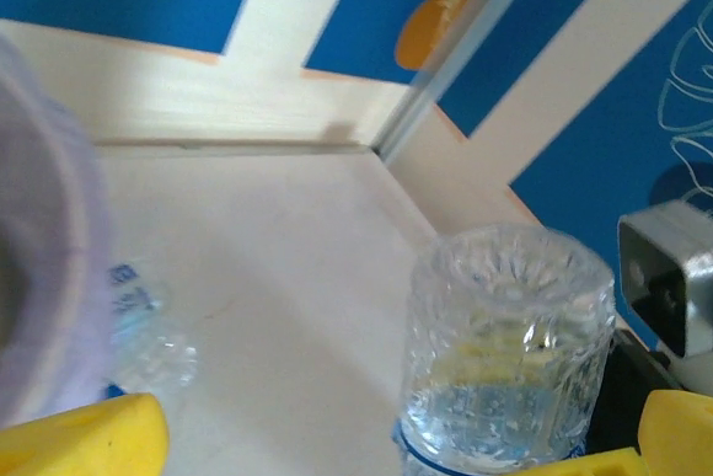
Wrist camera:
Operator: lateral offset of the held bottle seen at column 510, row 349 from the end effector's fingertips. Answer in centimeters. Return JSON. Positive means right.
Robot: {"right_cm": 3}
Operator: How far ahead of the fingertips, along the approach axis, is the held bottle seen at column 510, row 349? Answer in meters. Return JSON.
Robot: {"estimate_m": 0.05}
